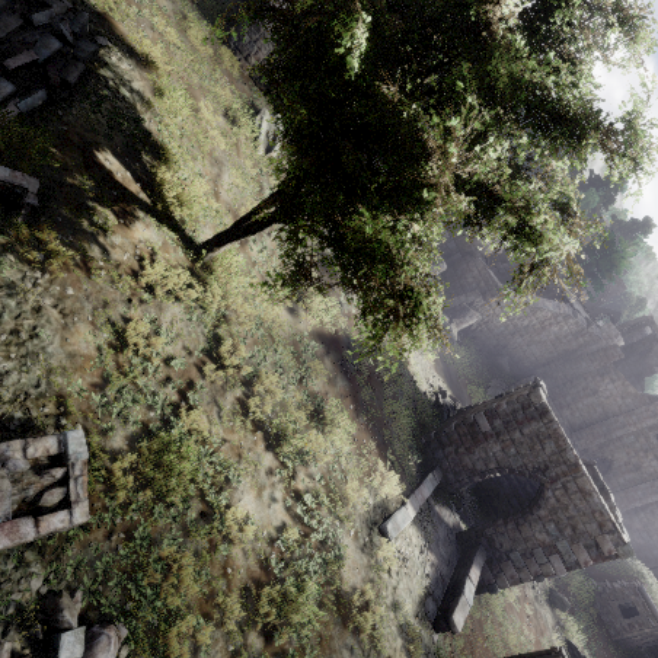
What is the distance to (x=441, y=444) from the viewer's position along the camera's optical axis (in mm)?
18163

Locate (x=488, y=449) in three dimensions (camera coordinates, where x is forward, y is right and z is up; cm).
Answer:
(1743, 589, -447)

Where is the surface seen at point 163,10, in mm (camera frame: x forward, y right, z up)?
(15285, -5462, 10483)

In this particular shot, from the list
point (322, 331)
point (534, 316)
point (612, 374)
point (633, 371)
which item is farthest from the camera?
point (633, 371)

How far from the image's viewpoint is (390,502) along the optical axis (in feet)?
45.2

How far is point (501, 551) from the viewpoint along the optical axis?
17229 mm

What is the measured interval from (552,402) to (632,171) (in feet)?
101

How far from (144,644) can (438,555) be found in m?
11.3

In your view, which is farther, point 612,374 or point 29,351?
point 612,374

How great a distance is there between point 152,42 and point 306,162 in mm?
10419

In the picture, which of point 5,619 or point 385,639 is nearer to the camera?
point 5,619

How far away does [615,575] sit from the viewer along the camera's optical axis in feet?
88.3

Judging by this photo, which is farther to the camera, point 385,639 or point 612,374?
point 612,374

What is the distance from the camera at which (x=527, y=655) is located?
12983 millimetres

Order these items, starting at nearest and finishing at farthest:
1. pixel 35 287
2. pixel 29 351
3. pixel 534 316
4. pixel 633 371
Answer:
pixel 29 351 < pixel 35 287 < pixel 534 316 < pixel 633 371

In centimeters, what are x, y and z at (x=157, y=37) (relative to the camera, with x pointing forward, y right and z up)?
(1458, -540, 918)

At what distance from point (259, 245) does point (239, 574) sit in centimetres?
951

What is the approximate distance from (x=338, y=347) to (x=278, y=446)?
491 centimetres

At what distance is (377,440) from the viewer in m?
14.7

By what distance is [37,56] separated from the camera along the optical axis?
9401 millimetres

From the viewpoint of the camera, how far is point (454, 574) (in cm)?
1603

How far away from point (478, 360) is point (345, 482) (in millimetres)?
21982

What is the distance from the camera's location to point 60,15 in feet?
34.7
